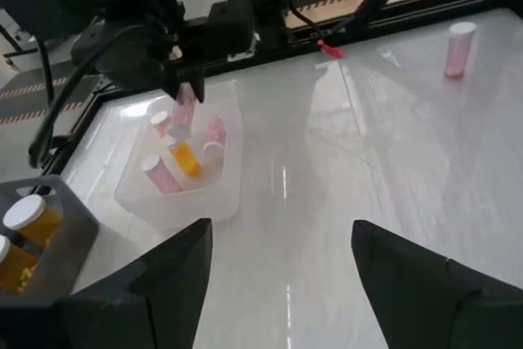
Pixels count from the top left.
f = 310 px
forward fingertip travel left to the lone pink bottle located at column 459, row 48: 30 cm
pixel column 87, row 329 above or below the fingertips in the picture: below
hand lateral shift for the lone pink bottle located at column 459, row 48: right: 23 cm
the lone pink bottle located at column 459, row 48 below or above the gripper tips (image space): above
